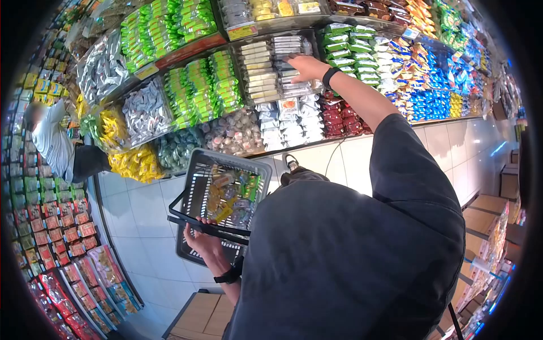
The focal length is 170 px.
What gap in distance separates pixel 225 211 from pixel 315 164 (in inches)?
34.08

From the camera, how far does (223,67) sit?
549 millimetres

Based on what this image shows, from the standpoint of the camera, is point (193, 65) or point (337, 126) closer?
point (193, 65)

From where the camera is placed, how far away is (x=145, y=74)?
1.246ft

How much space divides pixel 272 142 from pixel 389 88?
58.9 cm

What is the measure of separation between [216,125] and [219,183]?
28.9 centimetres

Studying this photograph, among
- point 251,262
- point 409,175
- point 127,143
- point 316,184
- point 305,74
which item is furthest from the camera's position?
point 127,143

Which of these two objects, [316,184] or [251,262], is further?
[316,184]

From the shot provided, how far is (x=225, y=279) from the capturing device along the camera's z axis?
40.9 cm

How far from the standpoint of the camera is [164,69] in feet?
1.603

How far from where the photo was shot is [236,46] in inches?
20.06

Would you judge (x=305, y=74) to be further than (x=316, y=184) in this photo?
Yes

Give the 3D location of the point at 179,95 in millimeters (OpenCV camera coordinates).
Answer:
(-342, -293, 580)

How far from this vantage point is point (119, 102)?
1.788 ft

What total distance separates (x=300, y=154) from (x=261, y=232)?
1147mm

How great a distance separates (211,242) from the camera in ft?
1.498

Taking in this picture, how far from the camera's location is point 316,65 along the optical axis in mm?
423

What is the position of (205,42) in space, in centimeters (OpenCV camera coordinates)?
(-21.6, -45.5, 46.9)

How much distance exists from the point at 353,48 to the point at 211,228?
78.4cm

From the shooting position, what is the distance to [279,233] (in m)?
0.323

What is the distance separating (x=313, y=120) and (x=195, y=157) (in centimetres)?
54.1

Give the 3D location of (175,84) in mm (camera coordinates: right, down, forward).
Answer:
(-358, -336, 557)

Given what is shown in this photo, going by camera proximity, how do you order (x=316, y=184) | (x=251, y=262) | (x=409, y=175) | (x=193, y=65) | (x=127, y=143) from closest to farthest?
(x=409, y=175), (x=251, y=262), (x=316, y=184), (x=193, y=65), (x=127, y=143)
